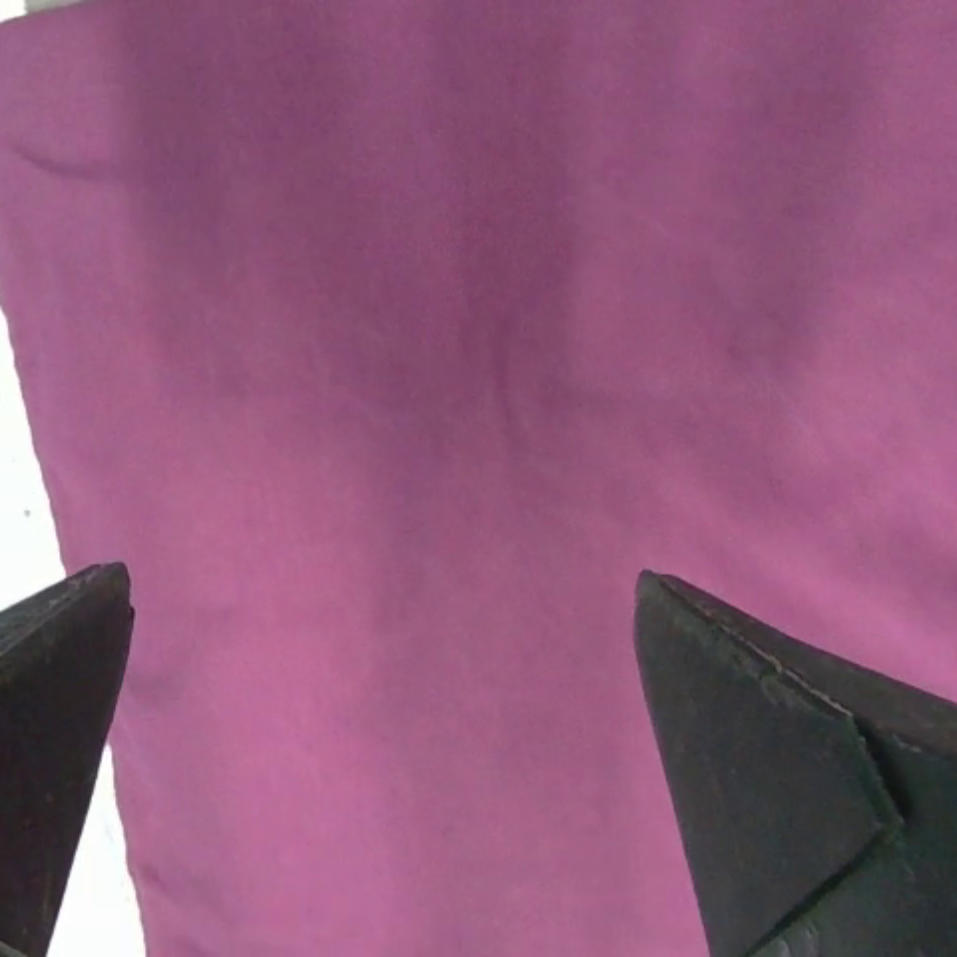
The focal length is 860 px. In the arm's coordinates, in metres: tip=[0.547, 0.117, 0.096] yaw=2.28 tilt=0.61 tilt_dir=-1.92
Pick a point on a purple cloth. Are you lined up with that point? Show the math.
Purple cloth: pixel (527, 298)
Spot straight below the gripper: (475, 467)
Offset right in the image ~ 0.011 m
Offset up in the image ~ 0.041 m
Image right, in the arm's axes = (cos(yaw), sin(yaw)) = (cos(2.28), sin(2.28)) = (-0.651, 0.759)
Image up, in the arm's axes = (-sin(yaw), cos(yaw)) = (-0.759, -0.651)
Move = offset right * image right + offset up * image up = 0.011 * (-0.651, 0.759) + 0.041 * (-0.759, -0.651) = (-0.038, -0.018) m
New position = tip + move = (0.547, 0.117) + (-0.038, -0.018) = (0.509, 0.099) m
Length of the move = sqrt((-0.038)**2 + (-0.018)**2) = 0.042 m
Lined up (within 0.02 m)? 0.042 >= 0.02, so no
